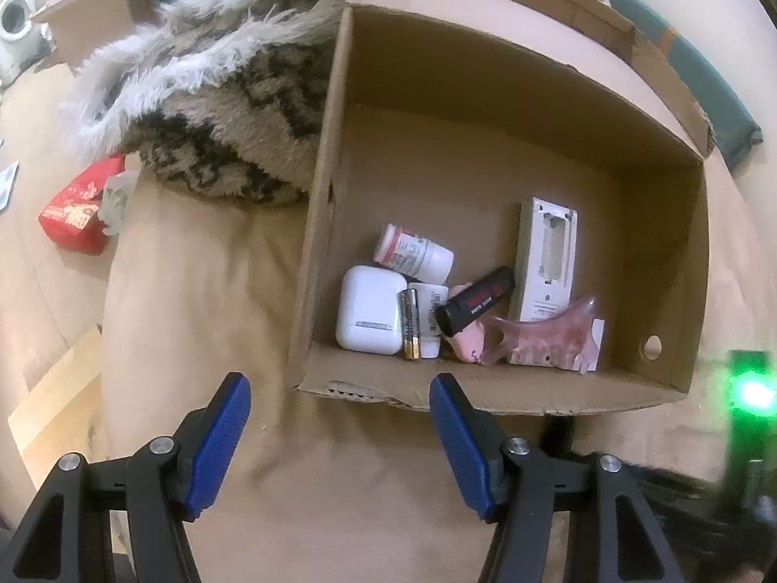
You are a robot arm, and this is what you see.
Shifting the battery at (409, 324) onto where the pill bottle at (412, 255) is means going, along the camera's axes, 2 millimetres right, 42 millimetres up and 1 millimetre forward.
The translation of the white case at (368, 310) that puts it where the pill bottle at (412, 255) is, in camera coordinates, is 27 millimetres right, 33 millimetres up and 0 millimetres forward.
